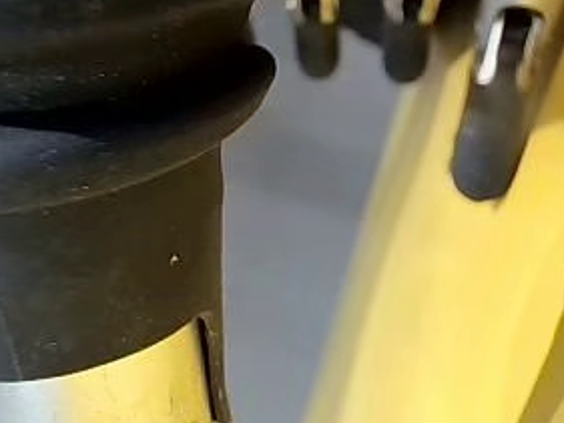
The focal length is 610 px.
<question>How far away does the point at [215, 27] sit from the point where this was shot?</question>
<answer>6.3 cm</answer>
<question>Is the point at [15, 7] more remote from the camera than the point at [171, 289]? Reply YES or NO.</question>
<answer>NO</answer>
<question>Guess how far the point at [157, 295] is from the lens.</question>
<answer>7.4 cm</answer>
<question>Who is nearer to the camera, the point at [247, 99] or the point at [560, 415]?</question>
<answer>The point at [247, 99]</answer>
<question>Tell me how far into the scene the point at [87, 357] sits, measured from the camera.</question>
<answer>7.4 cm</answer>
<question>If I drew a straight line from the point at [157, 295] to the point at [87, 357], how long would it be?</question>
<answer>1.0 cm</answer>
